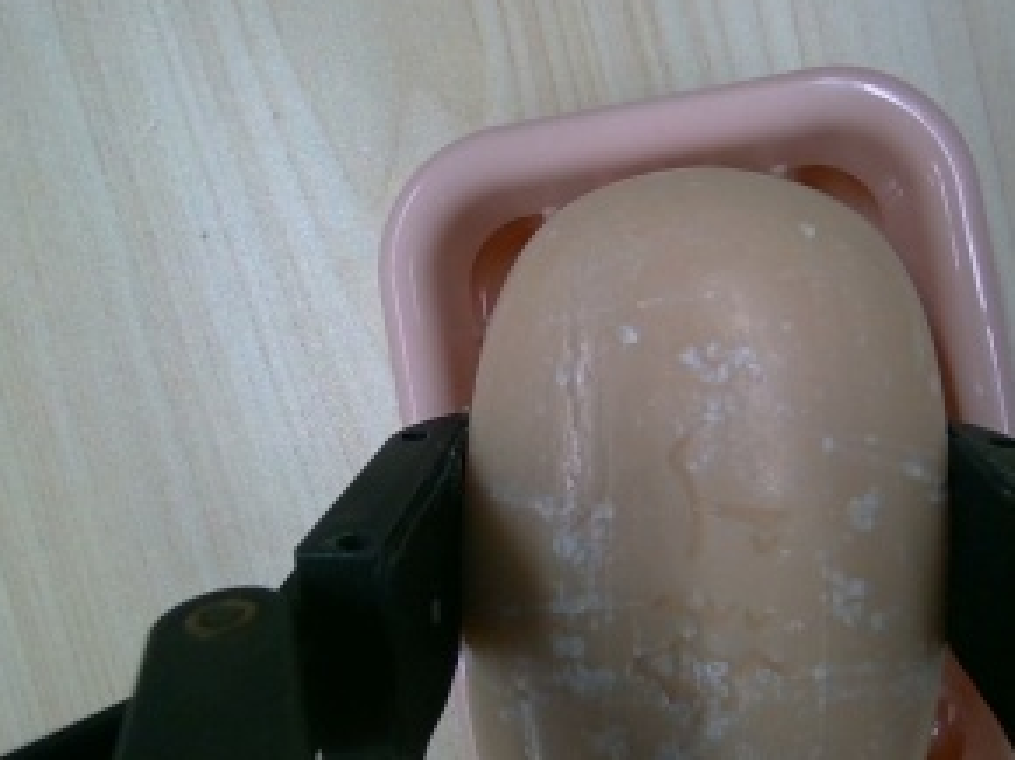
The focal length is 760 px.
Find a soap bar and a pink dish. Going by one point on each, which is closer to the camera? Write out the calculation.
Soap bar: at (708, 523), depth ≈ 7.3 cm
Pink dish: at (838, 127), depth ≈ 10.6 cm
Comparison: 7.3 < 10.6
Closer: soap bar
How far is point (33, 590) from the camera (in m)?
0.144
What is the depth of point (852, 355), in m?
0.078
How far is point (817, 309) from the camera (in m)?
0.077
